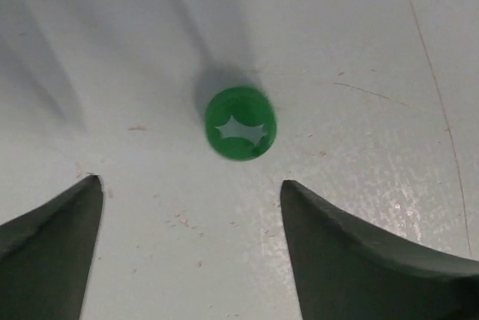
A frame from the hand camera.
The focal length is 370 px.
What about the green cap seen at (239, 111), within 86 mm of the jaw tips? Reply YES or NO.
YES
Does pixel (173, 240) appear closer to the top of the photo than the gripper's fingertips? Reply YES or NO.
NO
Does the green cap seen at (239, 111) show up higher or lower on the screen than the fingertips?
higher
